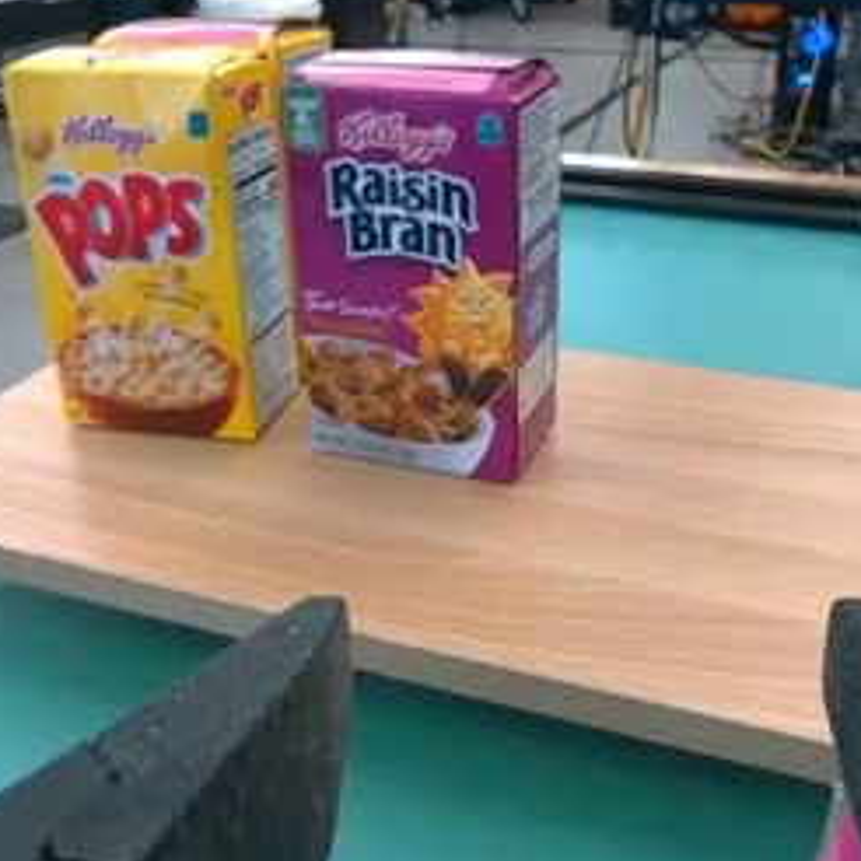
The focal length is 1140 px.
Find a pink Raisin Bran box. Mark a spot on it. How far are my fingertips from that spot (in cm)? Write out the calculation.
Where the fingertips would meet: at (594, 647), depth ≈ 11.0 cm
Pink Raisin Bran box: at (421, 127), depth ≈ 31.2 cm
Ahead = object depth − fingertip depth = 31.2 − 11.0 = 20.2 cm
Right of the fingertips ≈ -2.9 cm
Down from the fingertips ≈ -10.8 cm
Straight-line distance = √(ahead² + right² + down²) = √(20.2² + (-2.9)² + (-10.8)²) = 23.1 cm
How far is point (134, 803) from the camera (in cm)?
6.6
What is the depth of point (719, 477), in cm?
36.2
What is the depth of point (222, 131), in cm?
34.6
